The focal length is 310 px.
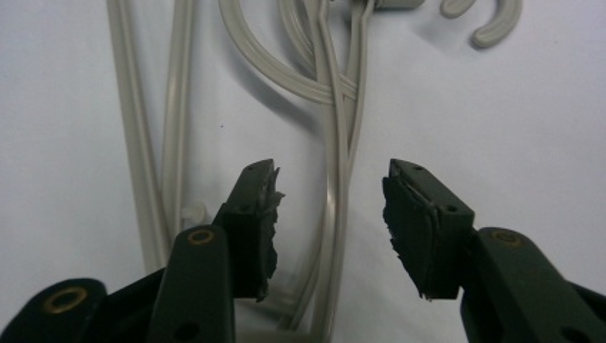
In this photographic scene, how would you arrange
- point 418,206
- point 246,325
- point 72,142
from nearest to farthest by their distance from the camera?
1. point 418,206
2. point 246,325
3. point 72,142

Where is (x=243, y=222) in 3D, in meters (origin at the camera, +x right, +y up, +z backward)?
(-0.013, -0.011, -0.071)

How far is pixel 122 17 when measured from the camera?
17.1 centimetres

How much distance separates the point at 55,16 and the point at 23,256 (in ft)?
0.426

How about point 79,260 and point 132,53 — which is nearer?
point 79,260

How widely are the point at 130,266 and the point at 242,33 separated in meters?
0.121

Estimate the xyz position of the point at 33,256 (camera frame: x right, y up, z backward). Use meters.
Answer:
(-0.127, -0.040, -0.146)

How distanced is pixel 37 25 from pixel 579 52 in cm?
29.6

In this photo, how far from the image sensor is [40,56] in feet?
0.548

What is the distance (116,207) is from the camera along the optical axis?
0.151 m

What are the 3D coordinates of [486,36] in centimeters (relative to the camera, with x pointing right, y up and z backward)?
(9.8, 7.2, -16.3)

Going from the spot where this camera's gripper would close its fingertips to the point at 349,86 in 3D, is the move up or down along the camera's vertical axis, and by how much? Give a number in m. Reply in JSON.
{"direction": "up", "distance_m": 0.051}

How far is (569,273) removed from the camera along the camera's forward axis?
0.470ft

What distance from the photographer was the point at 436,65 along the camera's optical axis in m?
0.164

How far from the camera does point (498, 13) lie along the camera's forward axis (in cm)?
16.7

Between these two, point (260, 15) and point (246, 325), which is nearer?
point (246, 325)

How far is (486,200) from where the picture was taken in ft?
0.493

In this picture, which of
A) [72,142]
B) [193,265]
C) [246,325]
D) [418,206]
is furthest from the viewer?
[72,142]

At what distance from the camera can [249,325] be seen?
0.136m

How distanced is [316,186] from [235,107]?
5.9 cm

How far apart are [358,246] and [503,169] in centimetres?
8.3

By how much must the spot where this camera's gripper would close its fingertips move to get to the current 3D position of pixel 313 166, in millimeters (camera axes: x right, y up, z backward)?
(-3, 11, -41)

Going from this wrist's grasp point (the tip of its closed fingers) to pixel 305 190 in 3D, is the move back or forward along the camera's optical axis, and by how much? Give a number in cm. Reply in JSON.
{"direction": "forward", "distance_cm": 3.9}

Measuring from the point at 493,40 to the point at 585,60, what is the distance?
0.051 metres

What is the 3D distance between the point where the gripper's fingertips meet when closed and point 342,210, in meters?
0.032

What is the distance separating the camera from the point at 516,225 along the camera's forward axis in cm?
14.8
